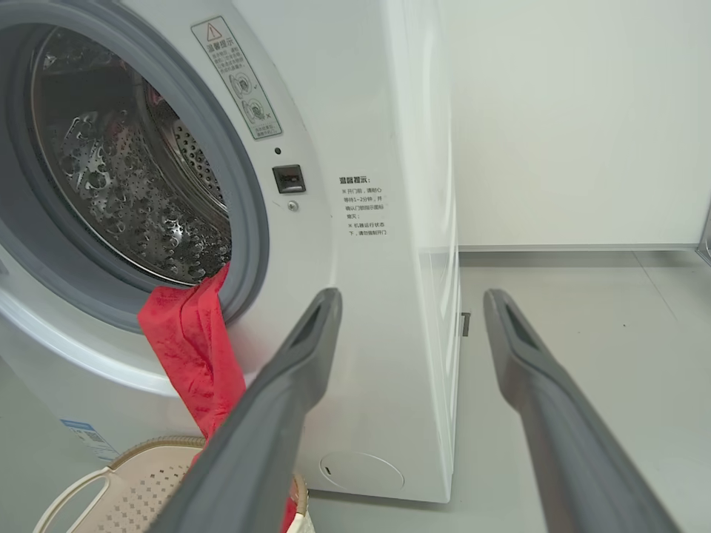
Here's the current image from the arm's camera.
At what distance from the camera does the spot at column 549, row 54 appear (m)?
around 0.606 m
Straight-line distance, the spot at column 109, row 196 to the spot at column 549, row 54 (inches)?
around 27.5 in
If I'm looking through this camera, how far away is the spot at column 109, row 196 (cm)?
around 50.3 cm
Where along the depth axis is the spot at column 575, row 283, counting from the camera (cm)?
around 71.9 cm
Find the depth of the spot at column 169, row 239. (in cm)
around 55.9 cm
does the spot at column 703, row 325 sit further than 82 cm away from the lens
no
